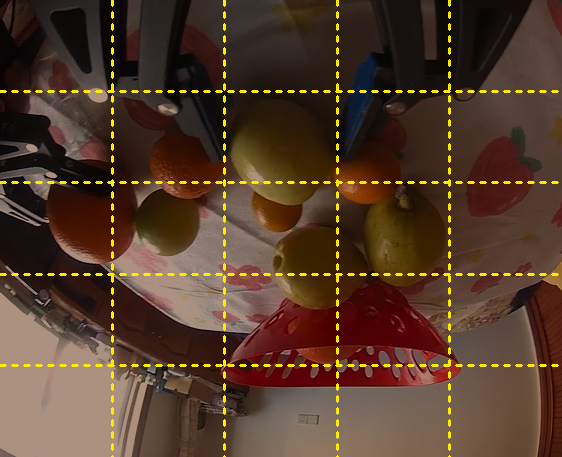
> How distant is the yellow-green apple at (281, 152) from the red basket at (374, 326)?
132 mm
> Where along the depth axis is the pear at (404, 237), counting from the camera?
124 mm
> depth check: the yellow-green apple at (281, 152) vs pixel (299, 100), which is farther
Pixel (299, 100)
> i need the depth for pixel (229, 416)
1758 mm
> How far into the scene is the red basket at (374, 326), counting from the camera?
155 mm
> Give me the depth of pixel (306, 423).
1520 mm
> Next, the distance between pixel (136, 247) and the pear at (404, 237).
272 mm
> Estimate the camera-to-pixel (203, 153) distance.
117 mm
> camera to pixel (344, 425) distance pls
1406 mm
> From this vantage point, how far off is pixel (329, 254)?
157 mm
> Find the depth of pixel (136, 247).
256 mm
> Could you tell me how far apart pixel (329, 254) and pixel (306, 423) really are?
2065 mm
